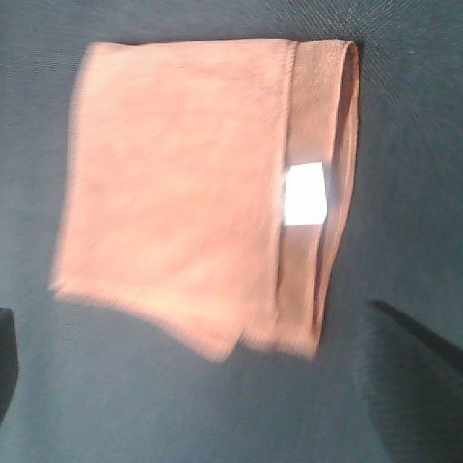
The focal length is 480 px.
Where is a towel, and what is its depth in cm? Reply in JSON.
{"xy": [191, 130], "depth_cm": 27.4}
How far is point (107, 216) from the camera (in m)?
0.303
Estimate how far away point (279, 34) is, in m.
0.264
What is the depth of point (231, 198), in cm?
26.6
